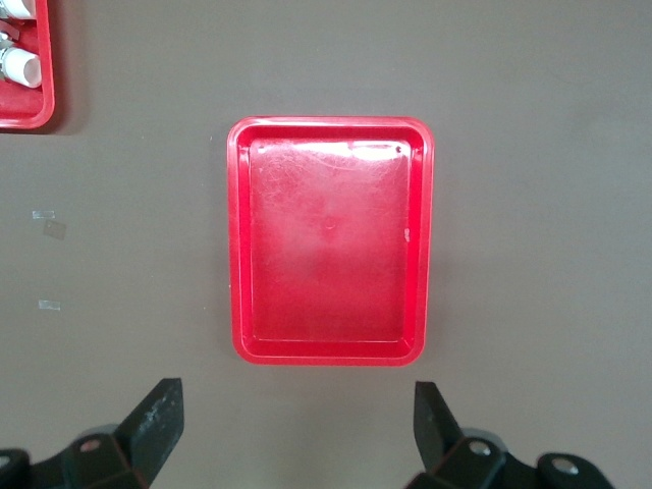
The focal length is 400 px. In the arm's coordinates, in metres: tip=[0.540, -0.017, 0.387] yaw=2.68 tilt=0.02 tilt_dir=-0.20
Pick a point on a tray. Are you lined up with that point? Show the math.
Tray: at (331, 193)
Going straight down, the gripper lands at: (324, 254)
Error right in the picture ≈ 0.010 m
Error up in the picture ≈ 0.085 m
Picture right, in the arm's axes = (cos(yaw), sin(yaw)) = (cos(2.68), sin(2.68)) = (-0.895, 0.445)
Picture up, in the arm's axes = (-sin(yaw), cos(yaw)) = (-0.445, -0.895)
Move = error right · picture right + error up · picture up = 0.010 · (-0.895, 0.445) + 0.085 · (-0.445, -0.895) = (-0.047, -0.072) m
Target = tip + move = (0.540, -0.017) + (-0.047, -0.072) = (0.493, -0.089) m
Length of the move = √((-0.047)² + (-0.072)²) = 0.086 m
Lined up (within 0.02 m)? 0.086 ≥ 0.02, so no
